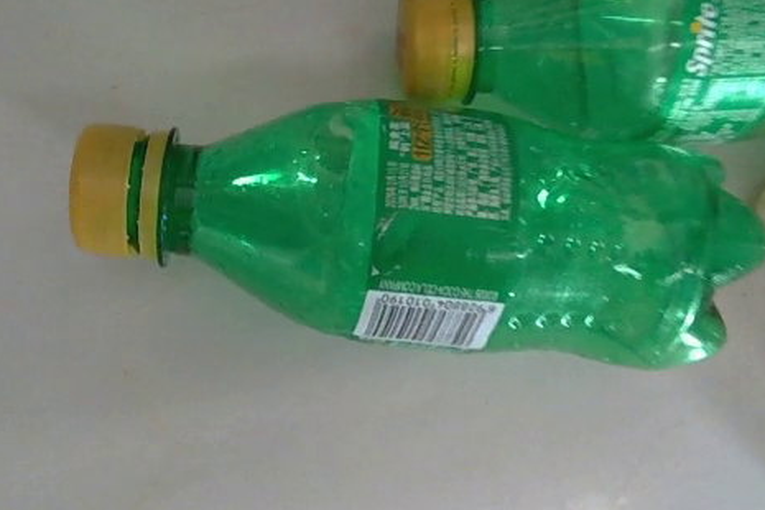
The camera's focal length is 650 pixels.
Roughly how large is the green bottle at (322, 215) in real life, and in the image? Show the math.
True size ≈ 15.8 cm
Edges: (71, 191), (762, 259)
Size in the image = √((762 - 71)² + (259 - 191)²) = 694 px
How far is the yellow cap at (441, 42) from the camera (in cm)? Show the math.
True size ≈ 2.0 cm
Edges: (397, 42), (474, 42)
Size in the image = 474 - 397 = 77 px
Depth = focal length · true size / size in the image = 650 · 2.0 / 77 = 16.9 cm
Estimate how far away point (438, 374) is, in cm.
19.5
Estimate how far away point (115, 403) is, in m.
0.176
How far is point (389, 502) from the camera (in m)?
0.191
